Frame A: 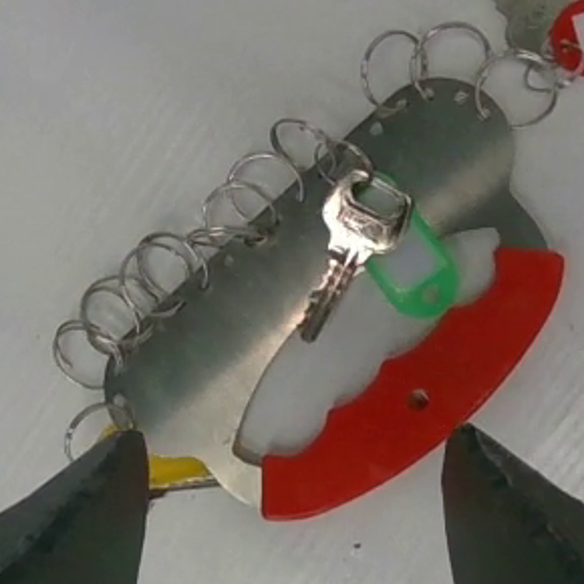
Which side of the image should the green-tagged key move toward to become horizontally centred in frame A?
Left.
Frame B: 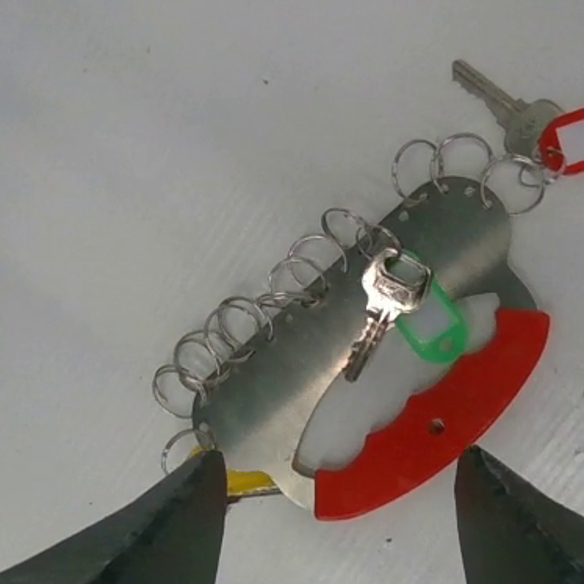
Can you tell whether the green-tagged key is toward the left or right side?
Right.
